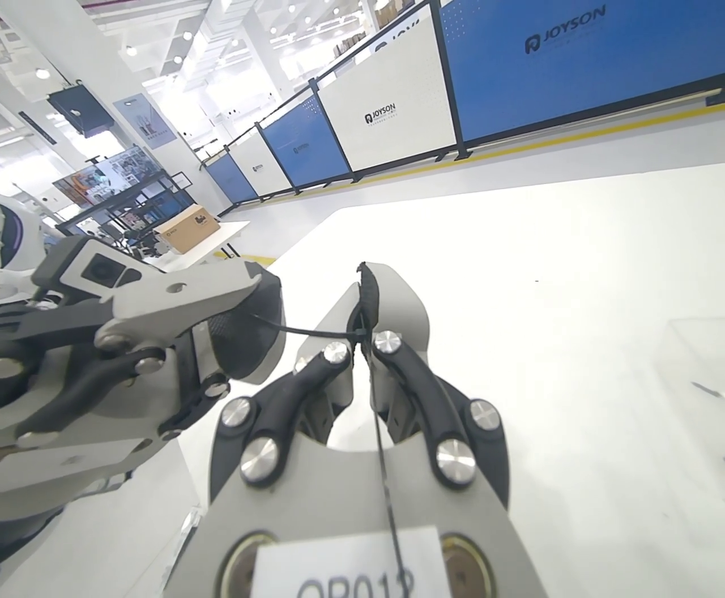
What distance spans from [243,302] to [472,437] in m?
0.095

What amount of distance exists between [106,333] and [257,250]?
2655 millimetres

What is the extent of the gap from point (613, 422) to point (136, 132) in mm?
4418

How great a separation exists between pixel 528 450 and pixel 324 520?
7.46 inches

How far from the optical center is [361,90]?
2127mm

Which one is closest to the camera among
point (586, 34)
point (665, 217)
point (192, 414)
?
point (192, 414)

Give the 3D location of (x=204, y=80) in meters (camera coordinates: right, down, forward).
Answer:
(-2.873, -3.292, 4.147)

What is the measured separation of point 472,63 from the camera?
1655mm

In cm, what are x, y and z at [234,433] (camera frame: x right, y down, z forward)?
(-3.7, 3.9, 6.5)

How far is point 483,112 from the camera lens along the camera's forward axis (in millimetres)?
1822

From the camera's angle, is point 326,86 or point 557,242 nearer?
point 557,242

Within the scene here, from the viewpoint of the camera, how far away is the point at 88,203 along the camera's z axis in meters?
2.722

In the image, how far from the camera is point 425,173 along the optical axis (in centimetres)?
220.6

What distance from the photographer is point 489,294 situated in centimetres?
29.4

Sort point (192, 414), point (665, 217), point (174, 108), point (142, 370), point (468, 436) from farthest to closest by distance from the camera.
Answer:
point (174, 108)
point (665, 217)
point (192, 414)
point (142, 370)
point (468, 436)

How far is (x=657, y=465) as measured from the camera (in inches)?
5.92

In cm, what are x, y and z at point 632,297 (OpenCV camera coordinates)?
(22.8, 1.5, 22.8)

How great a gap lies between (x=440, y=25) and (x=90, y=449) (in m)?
2.311

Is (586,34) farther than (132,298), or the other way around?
(586,34)

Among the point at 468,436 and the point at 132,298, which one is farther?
the point at 132,298

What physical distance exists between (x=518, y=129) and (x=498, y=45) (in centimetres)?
51.4

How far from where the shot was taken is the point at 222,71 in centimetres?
406.9

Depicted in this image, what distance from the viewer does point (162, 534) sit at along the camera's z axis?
82.5cm
